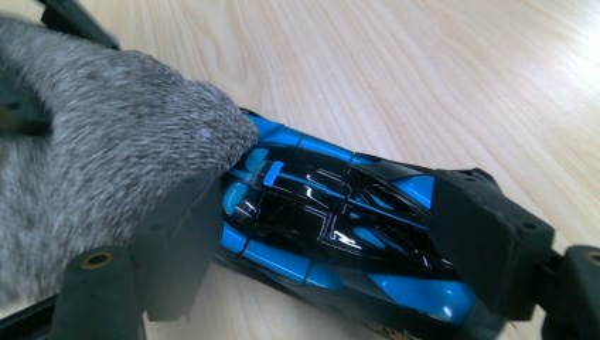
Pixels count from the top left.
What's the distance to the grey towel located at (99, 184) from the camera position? That's 10.5 cm.
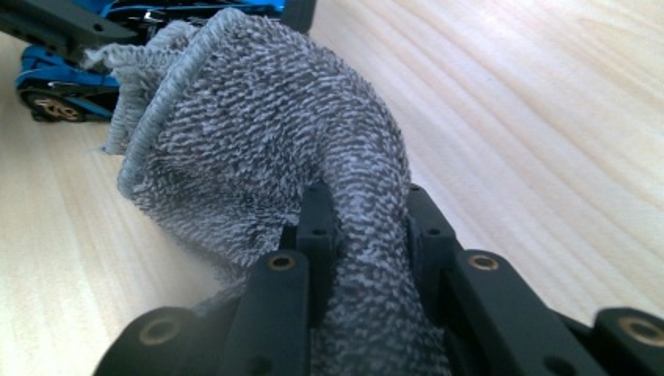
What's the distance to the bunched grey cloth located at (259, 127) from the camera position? That's 8.6 cm.
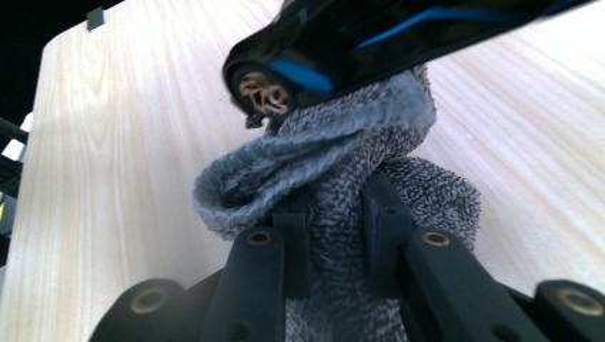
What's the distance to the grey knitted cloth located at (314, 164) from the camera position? That's 8.4 cm.
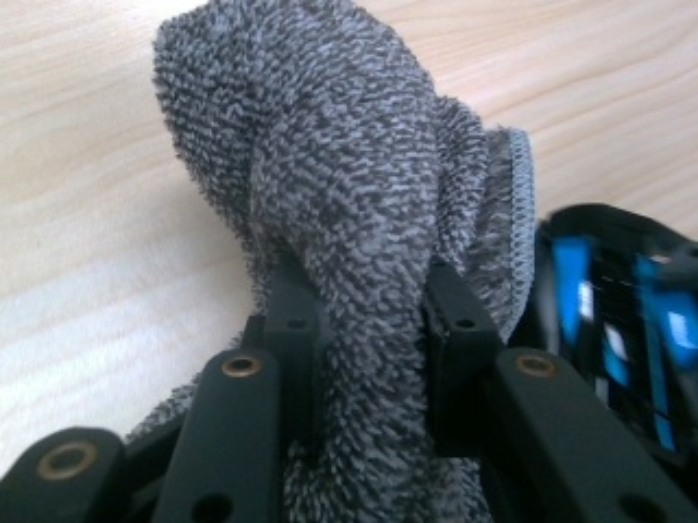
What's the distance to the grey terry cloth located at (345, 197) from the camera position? That's 7.5 cm.
